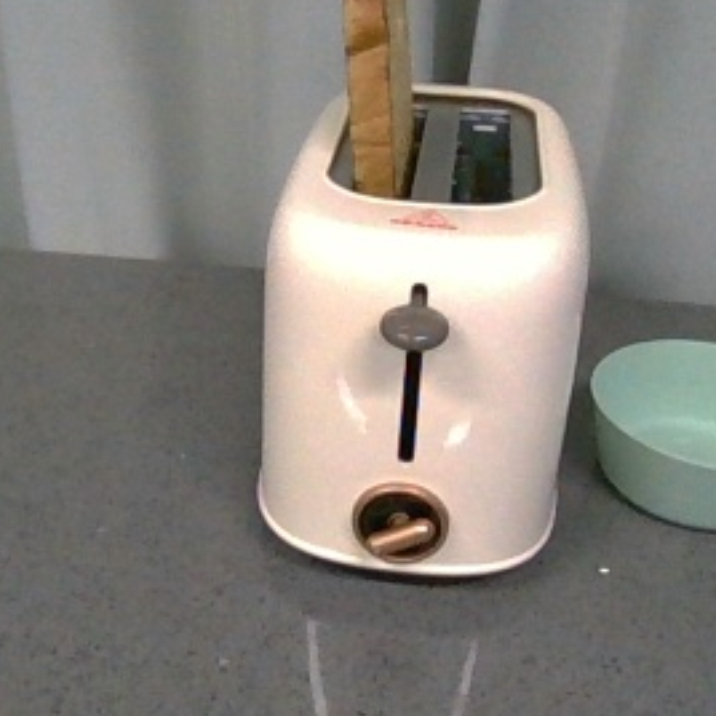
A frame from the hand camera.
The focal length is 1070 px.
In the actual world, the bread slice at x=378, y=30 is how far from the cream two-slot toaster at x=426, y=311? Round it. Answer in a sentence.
The distance from the bread slice at x=378, y=30 to the cream two-slot toaster at x=426, y=311 is 12 centimetres.
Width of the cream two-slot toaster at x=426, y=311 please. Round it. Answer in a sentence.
From the image, the width of the cream two-slot toaster at x=426, y=311 is estimated at 12 centimetres.
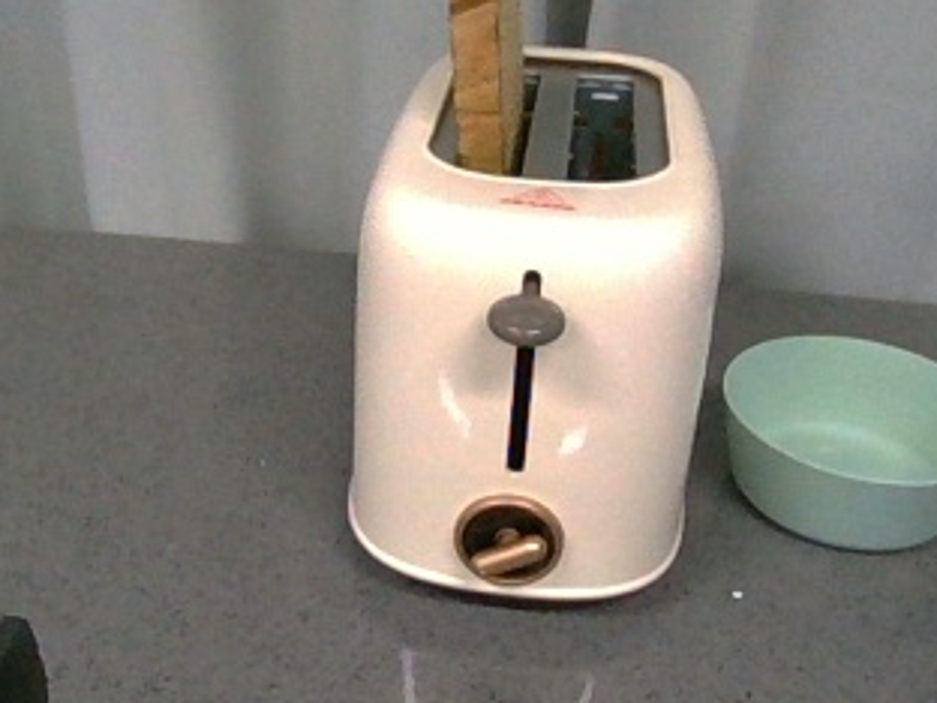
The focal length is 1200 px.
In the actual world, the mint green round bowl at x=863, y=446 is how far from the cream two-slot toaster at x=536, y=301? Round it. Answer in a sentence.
The distance from the mint green round bowl at x=863, y=446 to the cream two-slot toaster at x=536, y=301 is 26 centimetres.
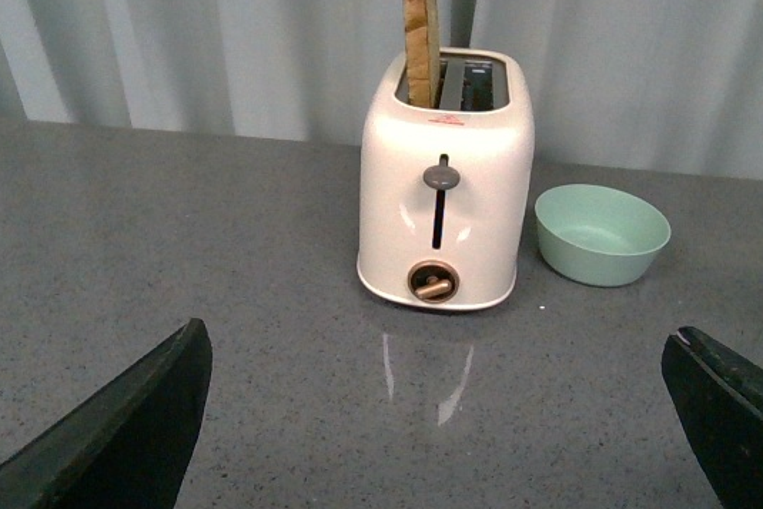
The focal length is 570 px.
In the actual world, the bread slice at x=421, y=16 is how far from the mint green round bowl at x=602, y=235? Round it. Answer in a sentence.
The distance from the bread slice at x=421, y=16 to the mint green round bowl at x=602, y=235 is 29 centimetres.
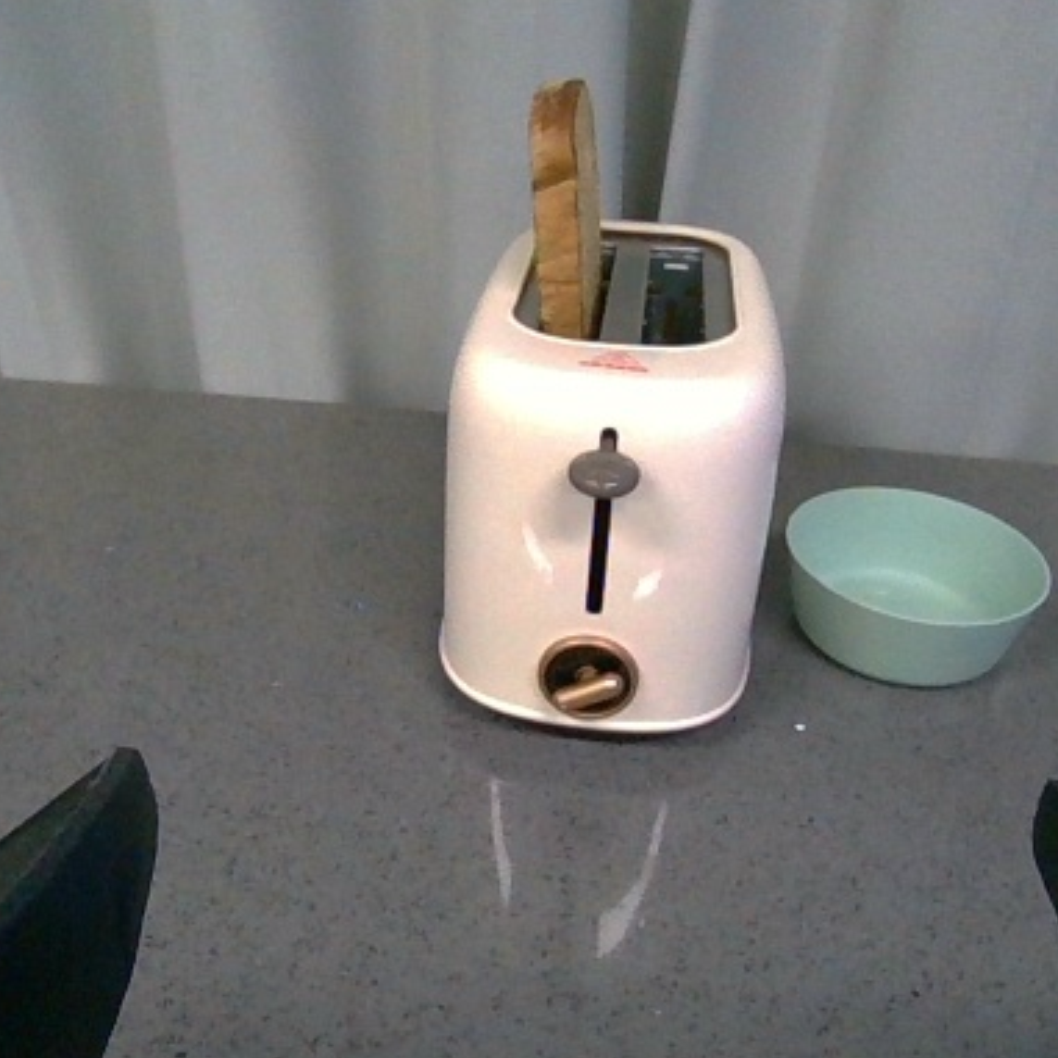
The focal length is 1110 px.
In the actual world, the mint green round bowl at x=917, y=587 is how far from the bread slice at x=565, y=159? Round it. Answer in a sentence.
The distance from the mint green round bowl at x=917, y=587 to the bread slice at x=565, y=159 is 29 centimetres.
